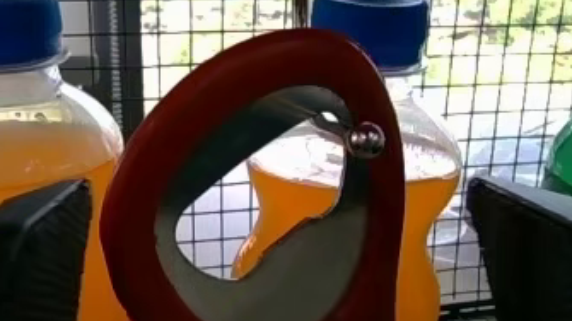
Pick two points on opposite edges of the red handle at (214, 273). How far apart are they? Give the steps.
Actual size ≈ 4.2 cm
Edges: (113, 279), (397, 264)
Size in the image = sqrt((397 - 113)^2 + (279 - 264)^2) = 284 px
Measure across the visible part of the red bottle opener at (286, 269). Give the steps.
Actual size ≈ 4.3 cm
Edges: (112, 279), (397, 264)
Size in the image = sqrt((397 - 112)^2 + (279 - 264)^2) = 285 px
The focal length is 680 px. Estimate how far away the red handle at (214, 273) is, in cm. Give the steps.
Distance = focal length * actual size / size in the image = 680 * 4.2 / 284 = 10.1 cm
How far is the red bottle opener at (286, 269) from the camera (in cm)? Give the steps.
Distance = focal length * actual size / size in the image = 680 * 4.3 / 285 = 10.3 cm
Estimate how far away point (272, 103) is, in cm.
9.4
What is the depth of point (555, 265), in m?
0.07
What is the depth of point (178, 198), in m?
0.10
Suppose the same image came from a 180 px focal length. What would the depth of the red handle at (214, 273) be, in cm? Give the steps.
Distance = focal length * actual size / size in the image = 180 * 4.2 / 284 = 2.7 cm
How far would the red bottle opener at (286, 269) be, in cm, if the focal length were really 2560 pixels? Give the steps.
Distance = focal length * actual size / size in the image = 2560 * 4.3 / 285 = 38.6 cm
